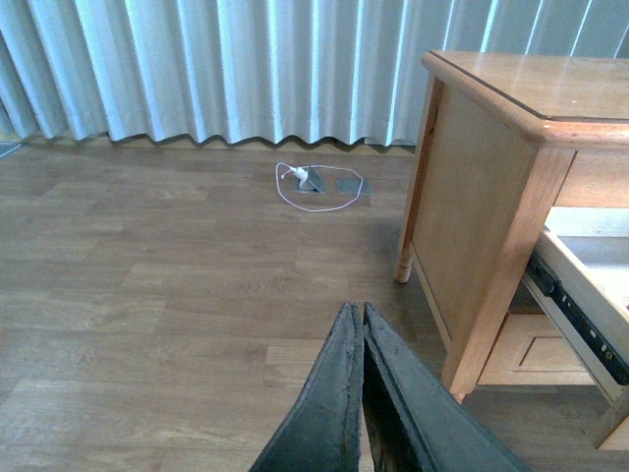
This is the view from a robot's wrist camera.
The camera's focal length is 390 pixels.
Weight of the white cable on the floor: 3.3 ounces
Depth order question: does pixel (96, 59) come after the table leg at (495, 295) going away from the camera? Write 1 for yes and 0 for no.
1
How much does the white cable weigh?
The white cable weighs 3.3 ounces.
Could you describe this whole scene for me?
The photo shows a mostly empty room with a brown wood-look floor and a pale blue-grey pleated curtain along the back. A wooden desk with an open drawer stands on the right, and a white cable lies in a loop on the floor. A dark gripper reaches in from the bottom edge.
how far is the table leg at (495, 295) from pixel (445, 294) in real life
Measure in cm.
16.8 centimeters
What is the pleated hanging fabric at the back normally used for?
Covering a window or dividing off a space.
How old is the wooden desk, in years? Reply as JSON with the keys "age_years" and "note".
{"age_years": null, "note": "The photo doesn't show how old the desk is."}
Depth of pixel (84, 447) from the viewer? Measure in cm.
61.6 centimeters
